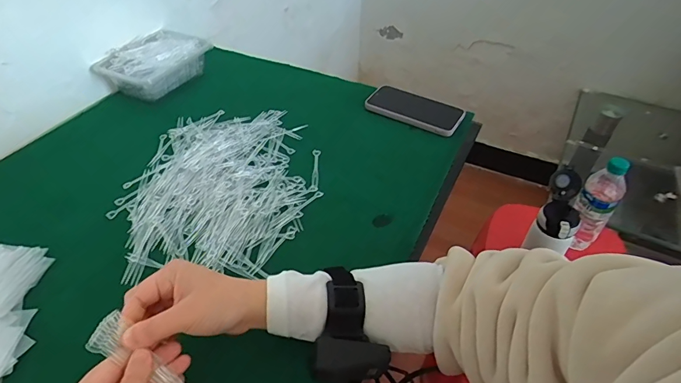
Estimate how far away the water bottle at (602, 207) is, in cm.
79.5
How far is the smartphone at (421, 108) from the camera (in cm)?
70.7
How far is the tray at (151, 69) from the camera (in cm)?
75.1
